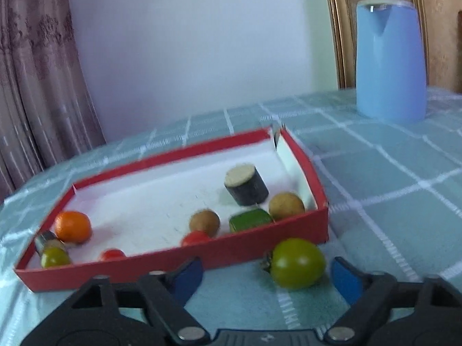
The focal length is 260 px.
the green tomato at (298,263) how wide

approximately 34mm

Which is closest to the camera between the blue kettle and the orange?

the orange

what is distance of the tray to the camera

approximately 274mm

What's the as-the-crow-flies distance from the green tomato at (298,263) to the blue kettle at (391,73)?

approximately 391mm

